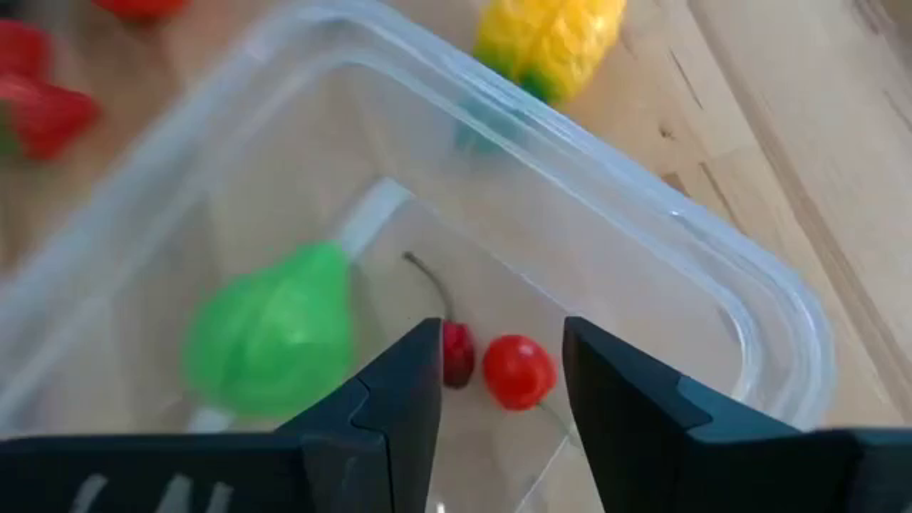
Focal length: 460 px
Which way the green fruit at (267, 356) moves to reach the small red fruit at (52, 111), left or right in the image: left.
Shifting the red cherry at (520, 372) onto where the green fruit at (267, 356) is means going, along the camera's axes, 7.9 centimetres left, 0.9 centimetres up and 1.9 centimetres back.
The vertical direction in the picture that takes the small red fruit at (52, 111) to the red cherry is down.
